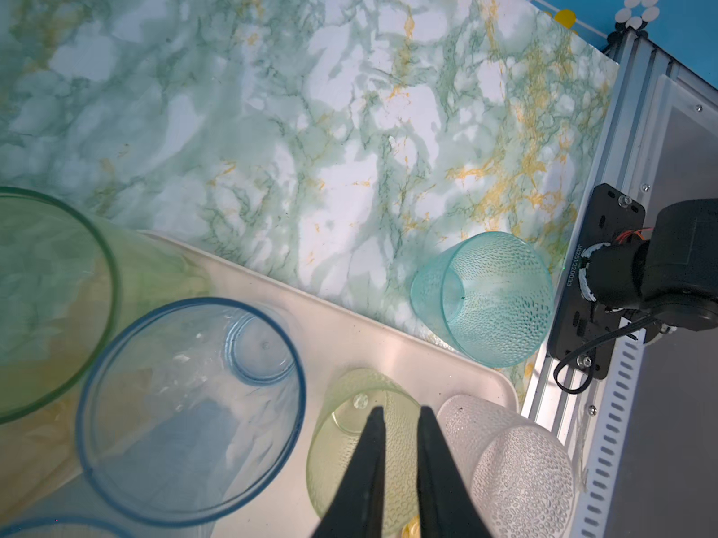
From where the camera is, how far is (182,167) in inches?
10.99

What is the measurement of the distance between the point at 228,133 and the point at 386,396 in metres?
0.251

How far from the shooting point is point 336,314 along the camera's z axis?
0.932 feet

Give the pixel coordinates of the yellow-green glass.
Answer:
(338, 459)

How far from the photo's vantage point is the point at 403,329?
291mm

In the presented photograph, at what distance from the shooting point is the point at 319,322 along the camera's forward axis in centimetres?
28.2

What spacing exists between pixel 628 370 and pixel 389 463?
0.312m

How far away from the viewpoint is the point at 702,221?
191 mm

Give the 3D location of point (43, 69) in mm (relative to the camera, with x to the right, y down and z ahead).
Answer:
(-255, -153, 272)

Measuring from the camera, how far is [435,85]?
1.019ft

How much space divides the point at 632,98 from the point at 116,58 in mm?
569

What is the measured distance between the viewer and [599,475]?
301 millimetres

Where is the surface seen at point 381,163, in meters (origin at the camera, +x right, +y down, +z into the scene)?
(0.025, -0.100, 0.299)

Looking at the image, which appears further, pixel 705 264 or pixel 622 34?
pixel 622 34

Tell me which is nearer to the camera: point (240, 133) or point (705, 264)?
point (705, 264)

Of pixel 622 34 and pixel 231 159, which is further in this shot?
pixel 622 34

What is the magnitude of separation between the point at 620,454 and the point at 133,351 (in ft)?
1.448

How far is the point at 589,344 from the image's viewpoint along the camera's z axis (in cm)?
26.3
